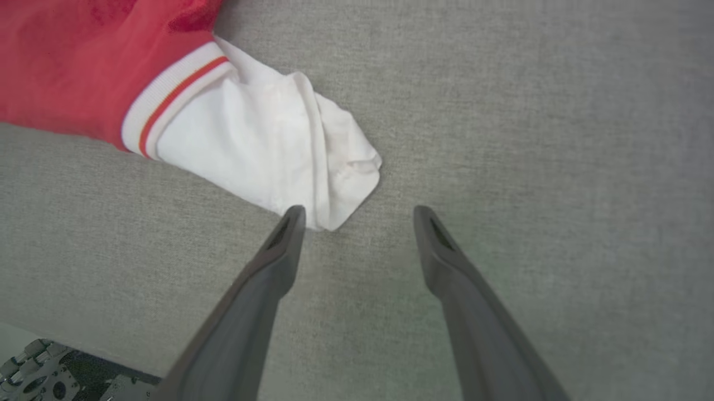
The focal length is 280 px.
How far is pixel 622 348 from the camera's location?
11.6cm

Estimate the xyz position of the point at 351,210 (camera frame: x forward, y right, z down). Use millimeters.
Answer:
(132, -2, 7)

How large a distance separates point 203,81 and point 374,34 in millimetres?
86

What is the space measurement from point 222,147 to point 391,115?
0.263 ft

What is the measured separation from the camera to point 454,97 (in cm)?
13.2

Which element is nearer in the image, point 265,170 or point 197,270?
point 265,170

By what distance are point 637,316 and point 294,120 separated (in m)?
0.178

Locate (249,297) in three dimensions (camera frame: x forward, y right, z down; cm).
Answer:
(6.8, -2.7, 2.5)

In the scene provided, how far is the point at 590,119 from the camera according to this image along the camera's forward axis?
12.4 cm

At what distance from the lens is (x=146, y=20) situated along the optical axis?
121 mm

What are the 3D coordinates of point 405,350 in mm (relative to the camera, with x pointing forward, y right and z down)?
(129, 24, 74)

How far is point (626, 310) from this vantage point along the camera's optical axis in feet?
0.381

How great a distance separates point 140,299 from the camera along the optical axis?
150 mm

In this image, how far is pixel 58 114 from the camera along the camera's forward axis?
0.133 m

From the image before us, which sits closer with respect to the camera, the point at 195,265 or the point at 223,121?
the point at 223,121

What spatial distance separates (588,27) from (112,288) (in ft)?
0.964

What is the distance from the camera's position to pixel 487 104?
13.0cm

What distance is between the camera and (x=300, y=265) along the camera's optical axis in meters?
0.137

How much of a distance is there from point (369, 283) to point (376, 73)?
105 mm

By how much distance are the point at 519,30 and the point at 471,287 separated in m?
0.133

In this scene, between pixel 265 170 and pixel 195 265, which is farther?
pixel 195 265
